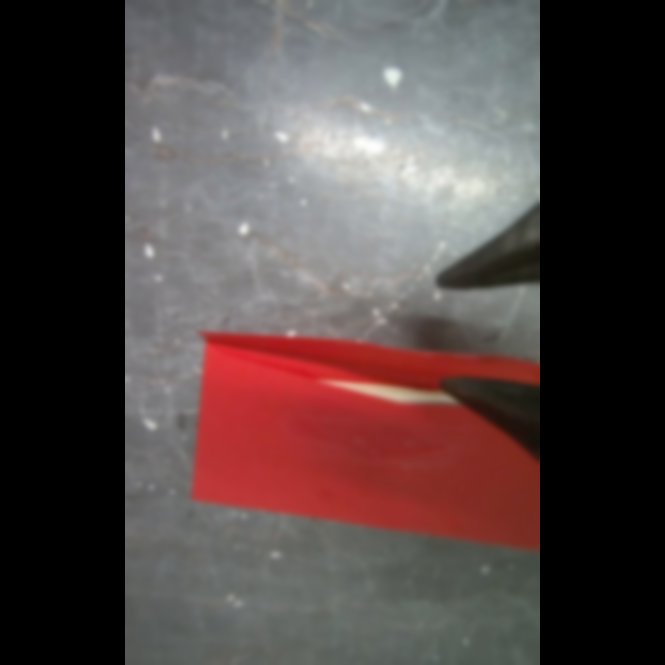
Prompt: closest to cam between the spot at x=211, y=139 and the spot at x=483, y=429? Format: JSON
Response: {"result": "spot at x=211, y=139"}

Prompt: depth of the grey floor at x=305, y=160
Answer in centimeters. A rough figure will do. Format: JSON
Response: {"result_cm": 12}

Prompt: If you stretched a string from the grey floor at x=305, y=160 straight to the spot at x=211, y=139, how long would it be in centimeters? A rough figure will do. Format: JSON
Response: {"result_cm": 4}

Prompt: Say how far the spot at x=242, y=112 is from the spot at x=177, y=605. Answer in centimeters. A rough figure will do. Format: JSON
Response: {"result_cm": 33}

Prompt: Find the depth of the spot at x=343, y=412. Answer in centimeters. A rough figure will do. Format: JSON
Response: {"result_cm": 14}

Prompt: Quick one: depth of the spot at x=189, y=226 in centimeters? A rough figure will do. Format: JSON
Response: {"result_cm": 12}

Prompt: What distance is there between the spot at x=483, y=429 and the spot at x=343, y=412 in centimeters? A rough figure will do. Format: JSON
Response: {"result_cm": 8}

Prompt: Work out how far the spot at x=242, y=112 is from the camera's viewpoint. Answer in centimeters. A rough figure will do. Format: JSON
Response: {"result_cm": 11}

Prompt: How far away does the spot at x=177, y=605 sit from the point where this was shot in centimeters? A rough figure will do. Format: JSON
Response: {"result_cm": 17}

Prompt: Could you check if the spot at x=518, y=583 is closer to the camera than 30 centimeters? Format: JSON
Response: {"result": true}

